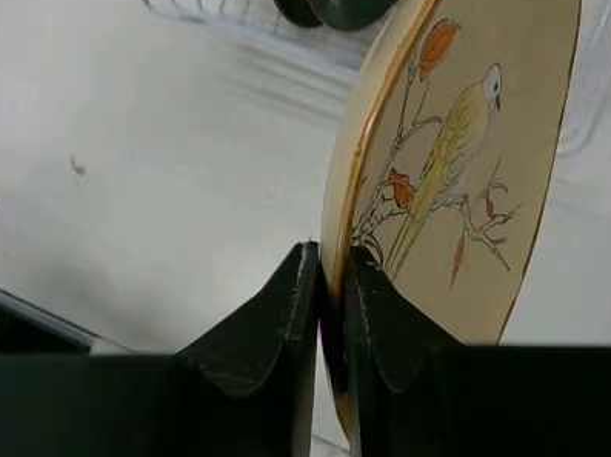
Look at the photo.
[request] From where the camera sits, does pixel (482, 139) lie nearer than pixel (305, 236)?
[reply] Yes
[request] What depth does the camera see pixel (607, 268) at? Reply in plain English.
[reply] Pixel (607, 268) sits about 43.9 cm away.
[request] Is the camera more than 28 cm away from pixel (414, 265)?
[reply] No
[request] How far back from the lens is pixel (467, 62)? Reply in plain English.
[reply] Roughly 17.8 cm from the viewpoint.
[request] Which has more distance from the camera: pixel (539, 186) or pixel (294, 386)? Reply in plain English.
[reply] Pixel (539, 186) is the more distant one.
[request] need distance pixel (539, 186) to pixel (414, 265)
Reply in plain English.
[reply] About 10.4 cm, straight-line.
